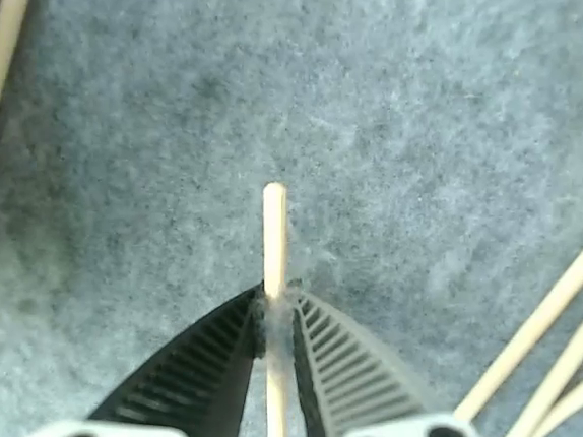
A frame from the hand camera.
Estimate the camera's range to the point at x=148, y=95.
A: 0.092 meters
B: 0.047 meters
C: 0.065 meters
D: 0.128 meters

D

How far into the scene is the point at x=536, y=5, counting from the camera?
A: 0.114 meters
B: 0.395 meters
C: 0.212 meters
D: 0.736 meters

A

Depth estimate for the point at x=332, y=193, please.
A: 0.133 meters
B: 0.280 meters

A

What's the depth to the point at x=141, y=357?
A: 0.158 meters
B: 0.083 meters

A

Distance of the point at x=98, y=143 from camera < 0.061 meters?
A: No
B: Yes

A

